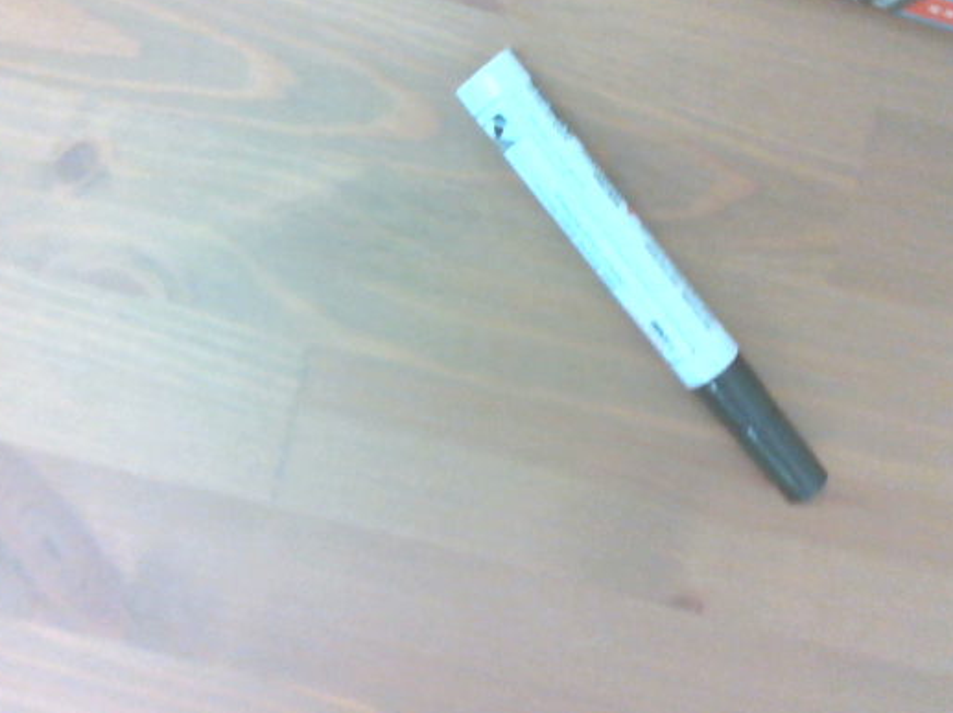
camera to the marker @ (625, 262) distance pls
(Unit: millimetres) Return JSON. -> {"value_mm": 278}
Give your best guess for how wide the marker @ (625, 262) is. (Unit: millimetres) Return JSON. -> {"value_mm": 16}
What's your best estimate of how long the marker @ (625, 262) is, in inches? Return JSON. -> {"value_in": 5.5}
